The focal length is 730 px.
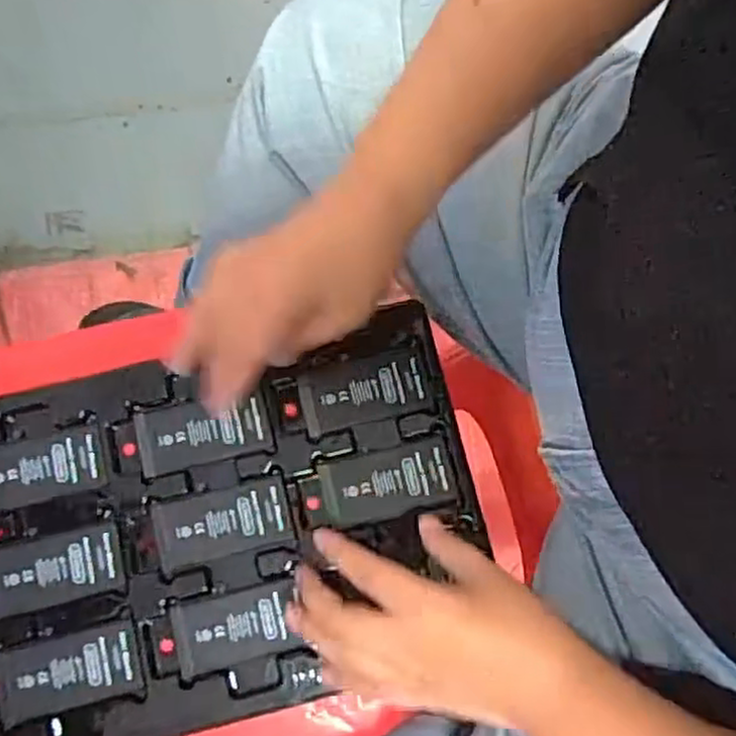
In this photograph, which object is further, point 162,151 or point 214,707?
point 162,151

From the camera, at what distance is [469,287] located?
1.564ft

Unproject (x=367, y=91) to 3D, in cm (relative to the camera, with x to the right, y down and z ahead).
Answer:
(0.0, -18.8, 49.4)

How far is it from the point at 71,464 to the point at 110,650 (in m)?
0.117

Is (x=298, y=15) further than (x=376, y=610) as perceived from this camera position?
Yes

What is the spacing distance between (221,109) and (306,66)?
61.2cm

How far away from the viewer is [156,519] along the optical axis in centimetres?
45.9

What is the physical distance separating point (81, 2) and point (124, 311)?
0.601 metres

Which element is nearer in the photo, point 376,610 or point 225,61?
point 376,610

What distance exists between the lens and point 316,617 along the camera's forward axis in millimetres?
397

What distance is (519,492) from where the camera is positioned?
1.746ft

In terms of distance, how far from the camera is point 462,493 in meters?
0.468

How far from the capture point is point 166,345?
0.485m

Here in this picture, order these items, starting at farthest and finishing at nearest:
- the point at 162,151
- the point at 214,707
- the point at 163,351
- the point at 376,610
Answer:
the point at 162,151, the point at 163,351, the point at 214,707, the point at 376,610

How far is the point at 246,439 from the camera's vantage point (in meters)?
0.470

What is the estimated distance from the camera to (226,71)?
110.2cm

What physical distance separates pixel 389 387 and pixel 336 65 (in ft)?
0.731

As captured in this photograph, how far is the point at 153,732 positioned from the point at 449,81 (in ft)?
1.299

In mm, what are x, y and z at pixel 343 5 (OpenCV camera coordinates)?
(-17, -252, 506)

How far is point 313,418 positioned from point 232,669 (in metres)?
0.161

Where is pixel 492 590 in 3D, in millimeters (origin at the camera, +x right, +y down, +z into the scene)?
(64, 114, 373)

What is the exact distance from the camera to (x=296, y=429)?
47.3 cm

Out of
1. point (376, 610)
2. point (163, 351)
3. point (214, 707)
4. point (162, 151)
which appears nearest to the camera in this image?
point (376, 610)
